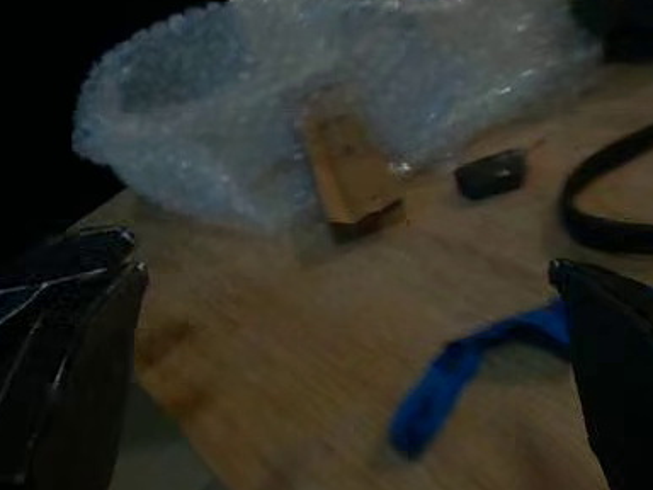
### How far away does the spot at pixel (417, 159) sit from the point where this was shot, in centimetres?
It's roughly 34.1 cm from the lens.

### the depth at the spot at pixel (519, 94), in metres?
It's about 0.345 m away.

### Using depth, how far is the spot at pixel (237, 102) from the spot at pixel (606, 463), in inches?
11.9 in

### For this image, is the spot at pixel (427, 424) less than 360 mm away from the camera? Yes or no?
Yes.

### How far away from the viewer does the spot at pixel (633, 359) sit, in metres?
The camera is 0.087 m from the spot at pixel (633, 359).

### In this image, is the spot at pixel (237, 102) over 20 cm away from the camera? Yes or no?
Yes.

